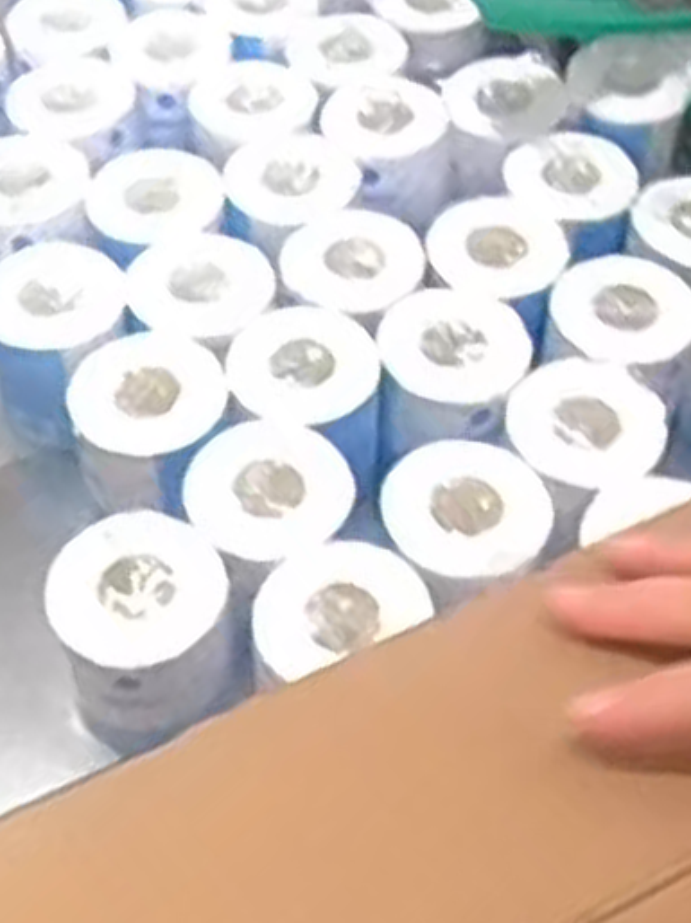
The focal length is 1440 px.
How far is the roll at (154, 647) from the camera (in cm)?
84.3
